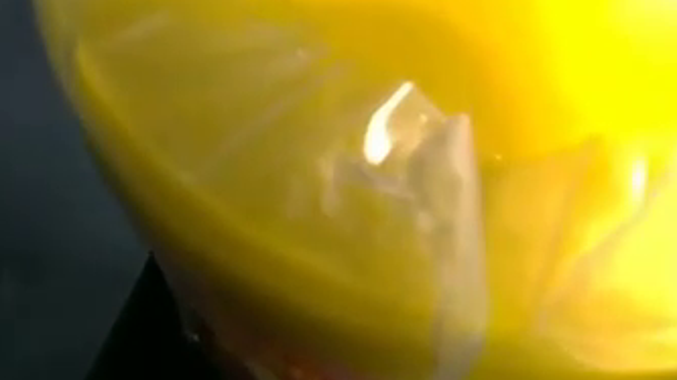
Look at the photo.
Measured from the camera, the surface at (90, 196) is 25.9 centimeters away.
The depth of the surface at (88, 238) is 25.1 centimeters.
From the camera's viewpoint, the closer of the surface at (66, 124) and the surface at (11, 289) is the surface at (11, 289).
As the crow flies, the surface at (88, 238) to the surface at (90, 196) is 1.8 centimeters.
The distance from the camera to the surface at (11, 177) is 25.7 centimeters.
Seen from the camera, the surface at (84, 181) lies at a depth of 26.2 centimeters.
